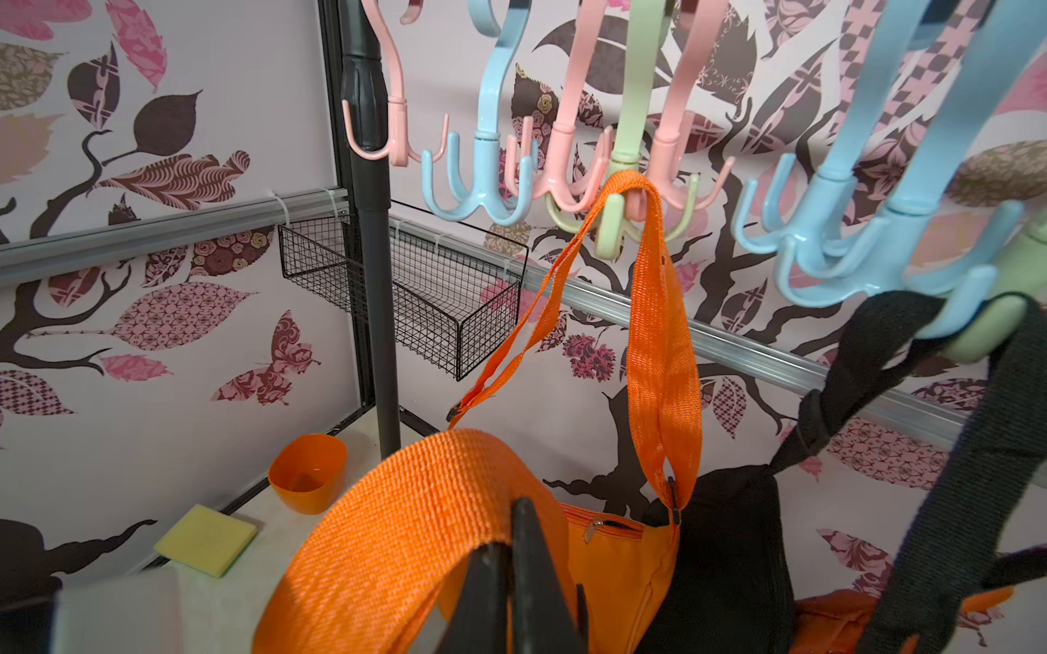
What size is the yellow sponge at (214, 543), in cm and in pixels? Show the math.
Real size ≈ 11.6 cm
Endpoints: (172, 526), (239, 553)
Size in the image = √((239 - 172)² + (553 - 526)²) = 72 px
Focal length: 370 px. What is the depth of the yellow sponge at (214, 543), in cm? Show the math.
Distance = focal length × real size / size in the image = 370 × 11.6 / 72 = 59.6 cm
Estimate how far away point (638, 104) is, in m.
0.175
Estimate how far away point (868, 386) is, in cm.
15.6
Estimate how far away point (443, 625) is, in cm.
18.1
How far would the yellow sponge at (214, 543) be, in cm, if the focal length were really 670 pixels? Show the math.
Distance = focal length × real size / size in the image = 670 × 11.6 / 72 = 107.9 cm
